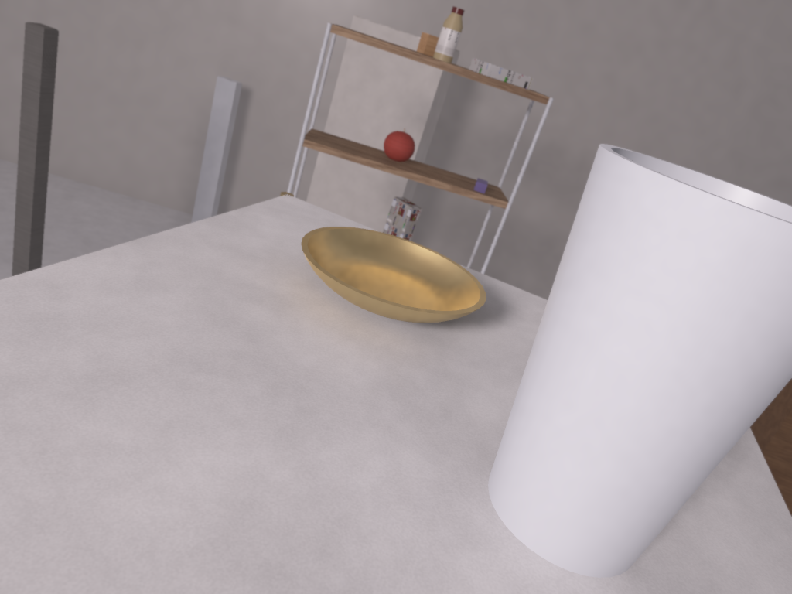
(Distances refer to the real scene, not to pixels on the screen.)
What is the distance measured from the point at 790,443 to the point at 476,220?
7.091ft

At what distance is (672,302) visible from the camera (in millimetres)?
127

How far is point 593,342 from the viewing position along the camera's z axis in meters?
0.142

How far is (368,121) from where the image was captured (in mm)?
2679

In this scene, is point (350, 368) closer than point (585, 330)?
No

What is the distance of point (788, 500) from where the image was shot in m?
2.237

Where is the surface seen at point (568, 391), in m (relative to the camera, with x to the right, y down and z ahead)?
(0.043, 0.024, 0.149)

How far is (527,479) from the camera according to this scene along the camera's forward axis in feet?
0.535

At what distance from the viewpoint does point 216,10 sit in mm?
3343

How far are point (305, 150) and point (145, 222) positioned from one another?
2.197 metres

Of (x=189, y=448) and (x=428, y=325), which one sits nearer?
(x=189, y=448)

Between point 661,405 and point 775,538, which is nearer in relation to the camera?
point 661,405

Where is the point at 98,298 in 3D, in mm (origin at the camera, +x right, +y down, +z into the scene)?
(-107, 0, 214)

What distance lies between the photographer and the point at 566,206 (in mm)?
3795

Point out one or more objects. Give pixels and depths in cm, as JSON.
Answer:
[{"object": "cup", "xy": [644, 360], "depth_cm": 13.4}]

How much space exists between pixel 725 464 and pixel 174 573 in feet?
0.712

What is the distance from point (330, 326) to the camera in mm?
249
